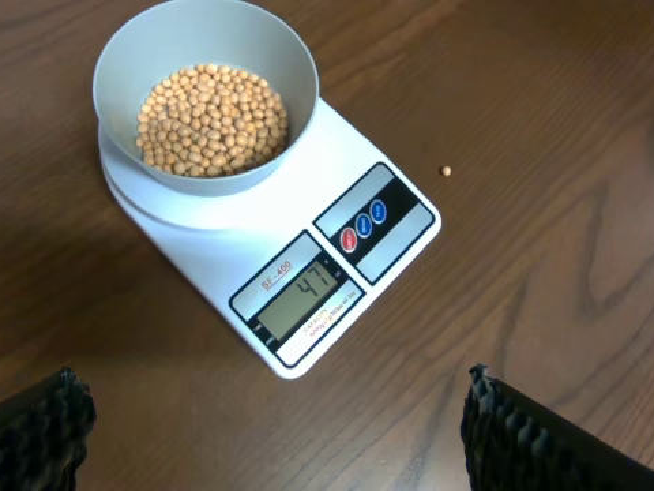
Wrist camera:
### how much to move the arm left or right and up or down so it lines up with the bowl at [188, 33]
Left 5.8 cm / up 7.0 cm

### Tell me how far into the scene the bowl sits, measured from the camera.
27.2 cm

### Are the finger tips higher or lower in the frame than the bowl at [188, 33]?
Lower

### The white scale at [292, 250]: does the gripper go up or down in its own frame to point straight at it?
Down

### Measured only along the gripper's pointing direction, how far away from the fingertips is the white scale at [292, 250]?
17.6 cm

